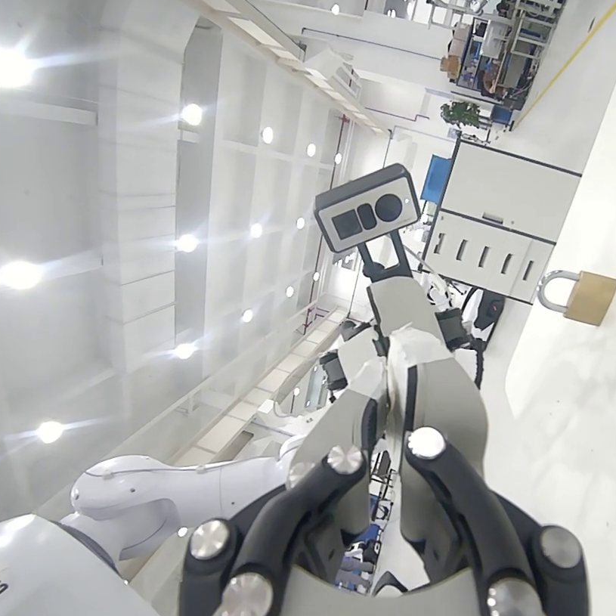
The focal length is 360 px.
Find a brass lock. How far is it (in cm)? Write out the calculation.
Pixel: (593, 292)
Edge pixels: (569, 318), (581, 271)
Size in pixels = √((581 - 569)² + (318 - 271)²) = 49 px
Physical size ≈ 4.4 cm
Depth = focal length · physical size / size in pixels = 360 · 4.4 / 49 = 32.3 cm
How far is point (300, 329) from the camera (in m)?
6.299
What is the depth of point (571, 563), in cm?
6.5
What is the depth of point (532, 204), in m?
1.664
